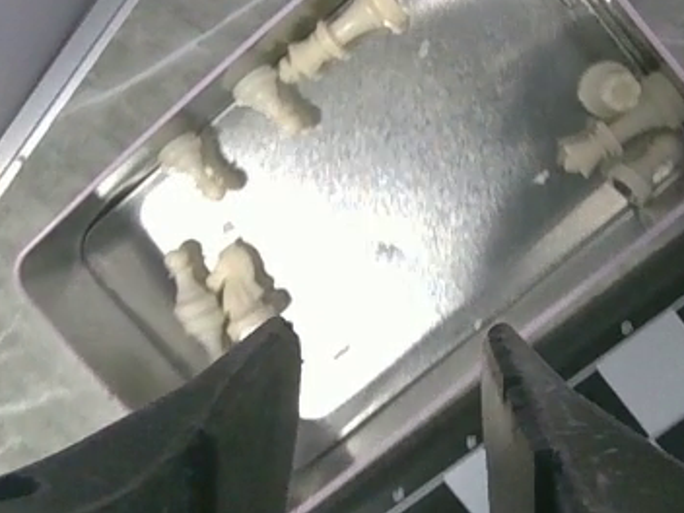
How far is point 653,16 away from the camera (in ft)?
0.873

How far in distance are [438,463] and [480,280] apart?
0.064 meters

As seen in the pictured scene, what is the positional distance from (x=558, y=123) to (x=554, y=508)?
0.723ft

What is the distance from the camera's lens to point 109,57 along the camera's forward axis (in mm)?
294

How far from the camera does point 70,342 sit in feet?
1.031

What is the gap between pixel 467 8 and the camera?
0.894 feet

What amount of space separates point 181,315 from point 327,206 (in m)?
0.062

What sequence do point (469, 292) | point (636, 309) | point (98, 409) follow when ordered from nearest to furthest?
point (636, 309) → point (469, 292) → point (98, 409)

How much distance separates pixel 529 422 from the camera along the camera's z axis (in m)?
0.096

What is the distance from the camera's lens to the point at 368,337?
11.68 inches

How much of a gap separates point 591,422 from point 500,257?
0.192 m

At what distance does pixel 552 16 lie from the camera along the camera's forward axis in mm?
269

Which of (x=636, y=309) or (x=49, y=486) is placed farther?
(x=636, y=309)

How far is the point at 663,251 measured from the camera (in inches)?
10.62

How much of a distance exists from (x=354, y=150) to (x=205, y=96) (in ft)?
0.172

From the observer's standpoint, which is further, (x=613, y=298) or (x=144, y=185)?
(x=144, y=185)

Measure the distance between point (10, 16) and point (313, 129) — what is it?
10.2cm

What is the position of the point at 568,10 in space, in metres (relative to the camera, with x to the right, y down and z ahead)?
(0.075, -0.081, 0.268)

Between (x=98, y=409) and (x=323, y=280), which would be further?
(x=98, y=409)

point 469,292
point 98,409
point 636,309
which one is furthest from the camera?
point 98,409

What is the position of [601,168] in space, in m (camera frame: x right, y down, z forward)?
(0.088, -0.030, 0.275)

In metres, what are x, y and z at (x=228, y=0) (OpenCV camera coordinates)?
(-0.037, -0.086, 0.285)

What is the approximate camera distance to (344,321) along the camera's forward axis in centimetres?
29.7
